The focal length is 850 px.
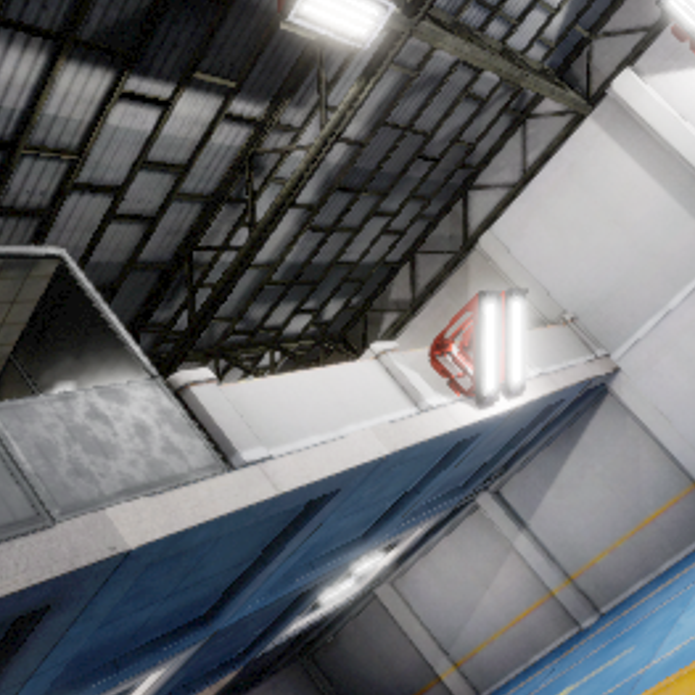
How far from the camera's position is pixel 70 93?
10.1 metres

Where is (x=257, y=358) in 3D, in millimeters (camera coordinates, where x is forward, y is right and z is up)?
(19250, -2056, -329)

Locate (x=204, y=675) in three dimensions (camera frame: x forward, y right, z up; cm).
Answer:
(1504, -266, -612)

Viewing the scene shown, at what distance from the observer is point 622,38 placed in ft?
57.4

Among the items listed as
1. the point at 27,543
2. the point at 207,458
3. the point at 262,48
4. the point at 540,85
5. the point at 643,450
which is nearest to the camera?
the point at 27,543

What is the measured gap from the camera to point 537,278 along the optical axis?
18661mm

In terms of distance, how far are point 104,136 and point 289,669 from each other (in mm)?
16461

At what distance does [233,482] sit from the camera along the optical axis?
7.67 metres

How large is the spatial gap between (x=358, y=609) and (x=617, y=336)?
32.2 feet

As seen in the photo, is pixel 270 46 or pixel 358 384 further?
pixel 270 46

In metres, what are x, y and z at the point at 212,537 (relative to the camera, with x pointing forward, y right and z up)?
(7.62, -1.25, -1.78)

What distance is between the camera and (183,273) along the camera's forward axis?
14641 millimetres

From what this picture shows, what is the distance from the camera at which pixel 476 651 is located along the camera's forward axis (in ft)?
66.6

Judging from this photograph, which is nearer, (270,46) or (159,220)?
(270,46)

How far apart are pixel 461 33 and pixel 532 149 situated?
5.29 m

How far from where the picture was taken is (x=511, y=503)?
19544 millimetres

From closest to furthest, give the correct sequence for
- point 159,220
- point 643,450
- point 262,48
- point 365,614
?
point 262,48
point 159,220
point 643,450
point 365,614

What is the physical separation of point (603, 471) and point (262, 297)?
824cm

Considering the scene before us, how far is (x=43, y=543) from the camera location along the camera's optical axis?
5.91 m

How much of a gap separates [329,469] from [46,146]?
17.4 ft

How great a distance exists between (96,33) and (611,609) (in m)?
15.3

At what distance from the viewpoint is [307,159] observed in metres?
12.5

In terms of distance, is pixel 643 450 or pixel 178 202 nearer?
pixel 178 202
